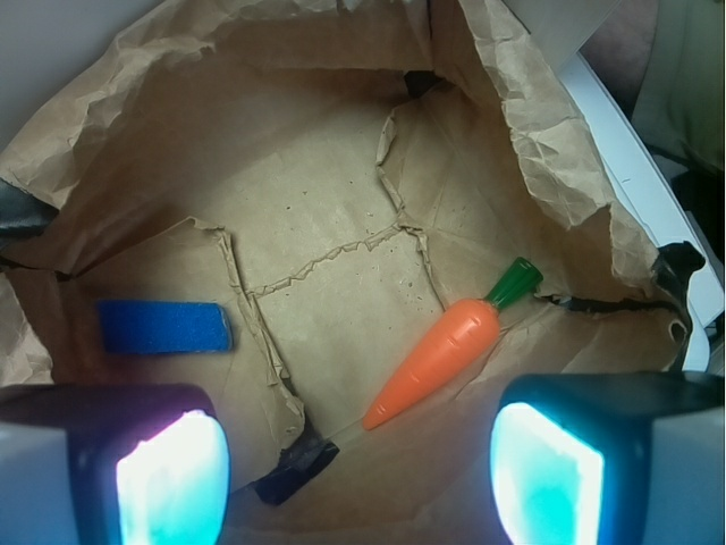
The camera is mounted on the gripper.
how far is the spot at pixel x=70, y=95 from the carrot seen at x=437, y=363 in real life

21.0 cm

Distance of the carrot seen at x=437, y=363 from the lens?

20.2 cm

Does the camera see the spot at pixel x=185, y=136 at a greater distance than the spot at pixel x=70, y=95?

yes

